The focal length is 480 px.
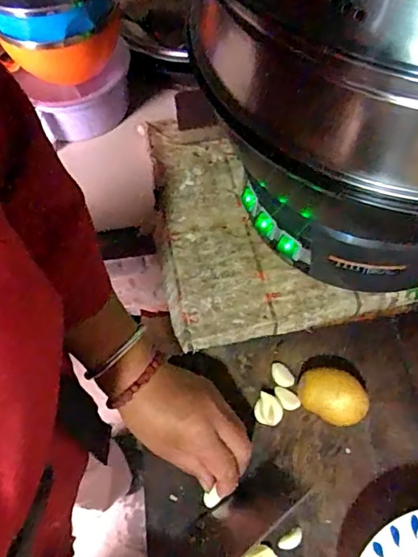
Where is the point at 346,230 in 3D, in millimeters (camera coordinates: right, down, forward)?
(110, -38, 385)

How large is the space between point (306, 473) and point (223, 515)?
0.09 meters

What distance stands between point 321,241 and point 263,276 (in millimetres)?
90

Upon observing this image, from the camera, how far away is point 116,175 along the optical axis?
0.67 meters

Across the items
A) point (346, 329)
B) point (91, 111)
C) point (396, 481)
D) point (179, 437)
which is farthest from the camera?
point (91, 111)

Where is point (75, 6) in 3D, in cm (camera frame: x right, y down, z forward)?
(-14.1, -28.9, 49.7)

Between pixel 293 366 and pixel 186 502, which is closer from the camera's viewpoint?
pixel 186 502

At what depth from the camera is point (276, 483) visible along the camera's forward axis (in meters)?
0.46

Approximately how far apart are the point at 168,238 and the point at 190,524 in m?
0.28

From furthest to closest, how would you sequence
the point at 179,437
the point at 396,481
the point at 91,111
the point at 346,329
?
the point at 91,111
the point at 346,329
the point at 396,481
the point at 179,437

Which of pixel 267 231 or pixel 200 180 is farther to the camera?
pixel 200 180

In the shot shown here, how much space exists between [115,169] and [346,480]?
47.3 centimetres

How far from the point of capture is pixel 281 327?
494 millimetres

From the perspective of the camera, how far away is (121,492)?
1105 mm

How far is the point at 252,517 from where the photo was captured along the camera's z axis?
17.68 inches

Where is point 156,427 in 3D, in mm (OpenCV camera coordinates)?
(-44, 124, 413)

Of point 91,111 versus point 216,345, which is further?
point 91,111

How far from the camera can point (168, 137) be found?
0.59 metres

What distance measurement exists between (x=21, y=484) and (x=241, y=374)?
1.030 ft

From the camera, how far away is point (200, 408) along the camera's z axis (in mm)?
418

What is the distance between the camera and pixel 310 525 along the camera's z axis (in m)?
0.44

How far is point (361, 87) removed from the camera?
0.23m

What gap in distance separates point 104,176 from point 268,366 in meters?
0.36
